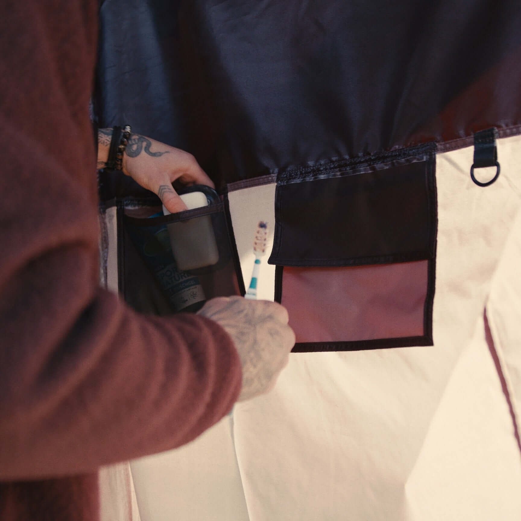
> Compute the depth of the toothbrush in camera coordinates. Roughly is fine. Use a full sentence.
From the viewpoint of this photo, the toothbrush is 606 mm away.
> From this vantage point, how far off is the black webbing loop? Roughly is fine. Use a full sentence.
From the viewpoint of this photo, the black webbing loop is 534 mm away.
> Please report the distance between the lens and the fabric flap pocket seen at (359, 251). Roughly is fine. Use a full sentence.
The camera depth at the fabric flap pocket seen at (359, 251) is 581 mm.
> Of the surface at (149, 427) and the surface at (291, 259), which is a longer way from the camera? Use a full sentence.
Of the surface at (149, 427) and the surface at (291, 259), the more distant from the viewpoint is the surface at (291, 259).
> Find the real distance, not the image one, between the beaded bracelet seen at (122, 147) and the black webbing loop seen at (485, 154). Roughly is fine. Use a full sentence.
distance from the beaded bracelet seen at (122, 147) to the black webbing loop seen at (485, 154) is roughly 428 mm
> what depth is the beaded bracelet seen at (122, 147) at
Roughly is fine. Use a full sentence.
The distance between the camera and the beaded bracelet seen at (122, 147) comes out to 670 mm.
